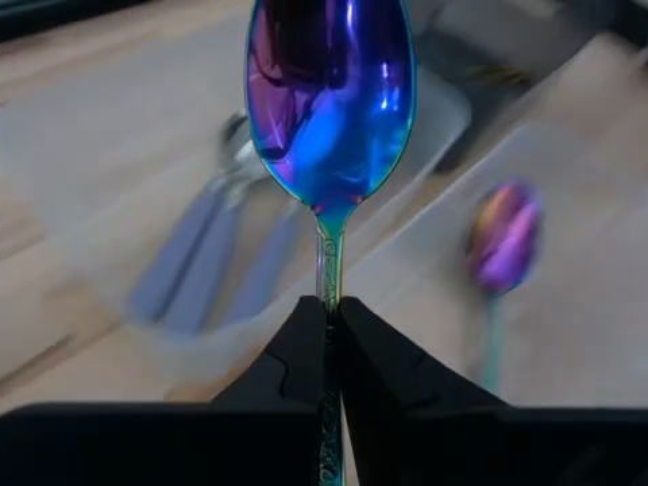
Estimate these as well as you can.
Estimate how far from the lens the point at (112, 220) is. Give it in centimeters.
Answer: 24.3 centimeters
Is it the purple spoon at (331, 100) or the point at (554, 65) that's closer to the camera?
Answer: the purple spoon at (331, 100)
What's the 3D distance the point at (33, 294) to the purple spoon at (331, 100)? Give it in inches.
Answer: 7.7 inches
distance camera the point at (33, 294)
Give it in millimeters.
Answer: 211 millimeters
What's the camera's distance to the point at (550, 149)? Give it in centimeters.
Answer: 36.3 centimeters
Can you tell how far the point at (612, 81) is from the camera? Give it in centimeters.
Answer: 44.0 centimeters
